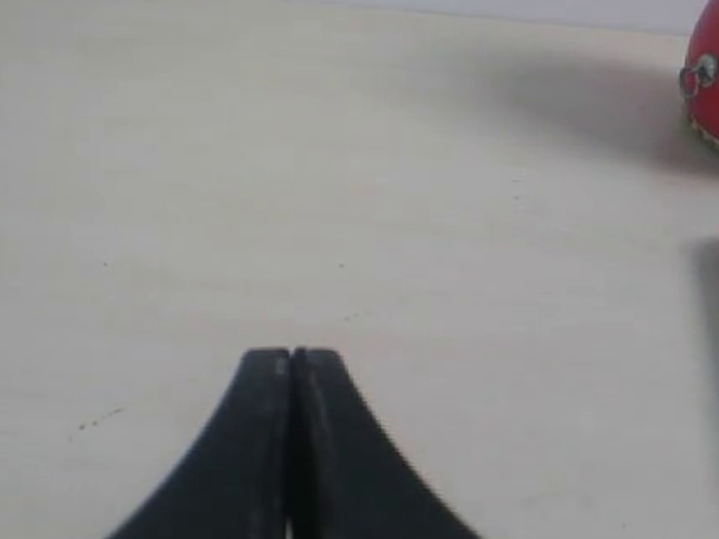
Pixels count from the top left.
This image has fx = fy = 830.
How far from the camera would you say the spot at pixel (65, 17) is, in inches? roughly 23.6 in
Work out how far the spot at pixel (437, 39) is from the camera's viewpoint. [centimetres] roughly 62.3 cm
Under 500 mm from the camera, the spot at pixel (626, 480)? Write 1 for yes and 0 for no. 1
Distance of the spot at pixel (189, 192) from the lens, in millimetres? roughly 448 mm
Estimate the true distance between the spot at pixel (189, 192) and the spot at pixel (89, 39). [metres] roughly 0.204 m
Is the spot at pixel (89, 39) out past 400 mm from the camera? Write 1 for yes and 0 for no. 1
